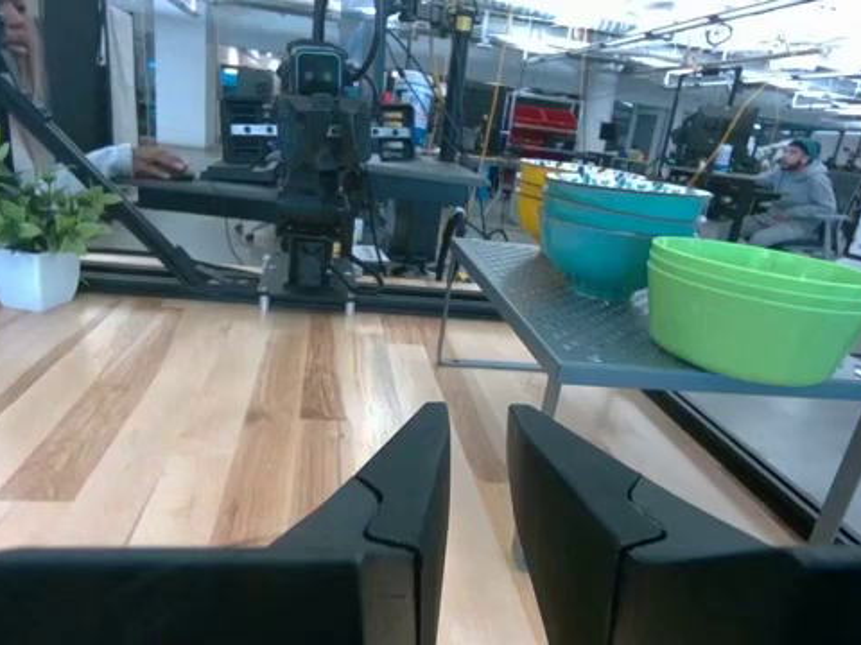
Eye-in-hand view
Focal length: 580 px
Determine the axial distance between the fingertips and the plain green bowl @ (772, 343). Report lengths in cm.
About 17.7 cm along the axis.
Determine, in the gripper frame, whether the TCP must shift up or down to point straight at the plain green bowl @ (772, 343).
Shift down.
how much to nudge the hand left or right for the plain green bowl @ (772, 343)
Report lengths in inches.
Close to 6.5 in to the right.
